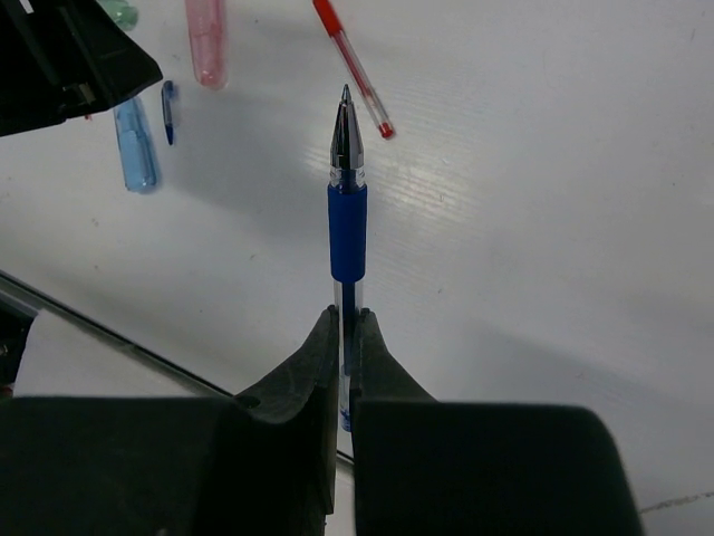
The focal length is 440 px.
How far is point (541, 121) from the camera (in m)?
0.270
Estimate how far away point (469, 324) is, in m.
0.287
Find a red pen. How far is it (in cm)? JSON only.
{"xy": [350, 56], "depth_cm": 30.6}
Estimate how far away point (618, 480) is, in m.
0.031
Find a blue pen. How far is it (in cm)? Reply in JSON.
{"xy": [348, 189], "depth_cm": 11.3}
